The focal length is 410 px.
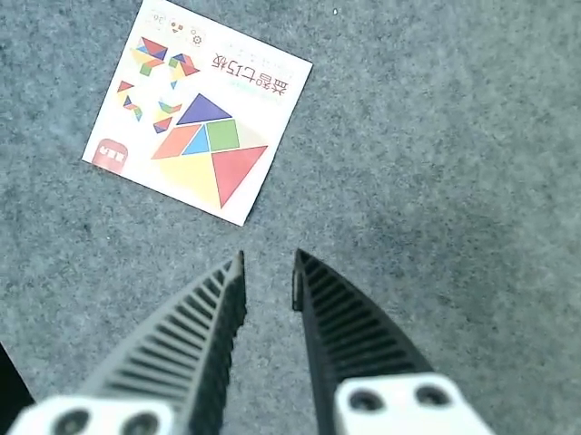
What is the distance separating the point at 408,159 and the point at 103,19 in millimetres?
179

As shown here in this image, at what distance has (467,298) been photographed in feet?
0.754

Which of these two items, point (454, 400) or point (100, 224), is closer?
point (454, 400)

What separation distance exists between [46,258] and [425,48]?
0.237m

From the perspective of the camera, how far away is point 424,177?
0.224m

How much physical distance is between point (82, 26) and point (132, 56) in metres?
0.030

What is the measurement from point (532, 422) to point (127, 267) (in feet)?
0.812

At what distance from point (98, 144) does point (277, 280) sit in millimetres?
124

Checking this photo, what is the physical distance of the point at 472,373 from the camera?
0.764 feet

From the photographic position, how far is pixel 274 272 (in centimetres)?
23.0

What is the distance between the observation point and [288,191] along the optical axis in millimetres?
226

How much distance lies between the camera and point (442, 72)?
0.218 meters

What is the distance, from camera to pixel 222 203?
0.227m

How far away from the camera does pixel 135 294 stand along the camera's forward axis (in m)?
0.231

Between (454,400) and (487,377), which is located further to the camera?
(487,377)

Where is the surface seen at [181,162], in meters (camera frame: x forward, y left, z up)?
(0.226, 0.060, 0.032)

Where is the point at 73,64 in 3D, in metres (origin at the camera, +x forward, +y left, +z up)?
(0.220, 0.117, 0.084)

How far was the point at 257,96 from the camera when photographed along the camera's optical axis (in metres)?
0.223

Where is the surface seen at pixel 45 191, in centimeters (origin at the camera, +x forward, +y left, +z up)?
(22.6, 13.5, 1.6)

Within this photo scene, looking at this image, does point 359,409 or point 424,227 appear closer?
point 359,409

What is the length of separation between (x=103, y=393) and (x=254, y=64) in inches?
7.33
